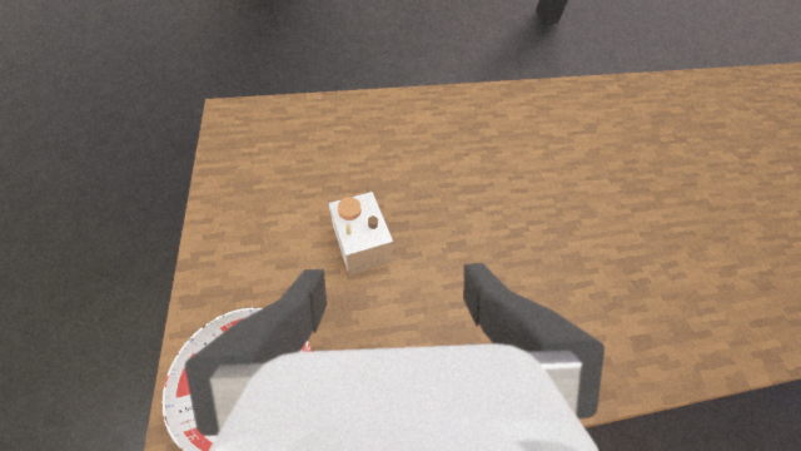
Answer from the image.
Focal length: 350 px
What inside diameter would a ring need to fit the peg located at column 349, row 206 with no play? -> 28mm
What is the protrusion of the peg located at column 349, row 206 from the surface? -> 10mm
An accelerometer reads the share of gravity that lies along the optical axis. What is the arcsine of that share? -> 57°
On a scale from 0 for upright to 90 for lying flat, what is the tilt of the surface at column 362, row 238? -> 90°
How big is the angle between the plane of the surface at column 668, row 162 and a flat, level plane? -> 0°
